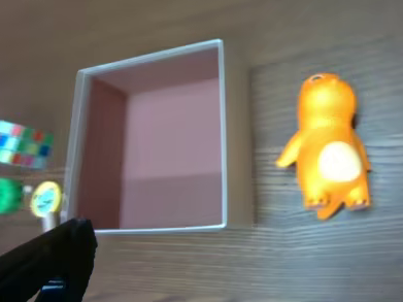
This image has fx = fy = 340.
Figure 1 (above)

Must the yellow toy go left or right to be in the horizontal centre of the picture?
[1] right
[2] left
2
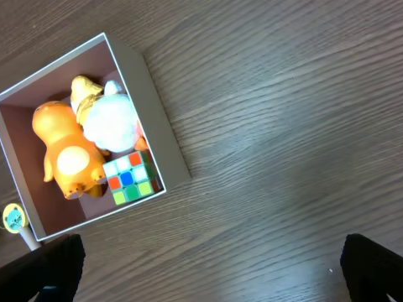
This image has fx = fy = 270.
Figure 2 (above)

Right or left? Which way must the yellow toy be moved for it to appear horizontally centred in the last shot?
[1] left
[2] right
2
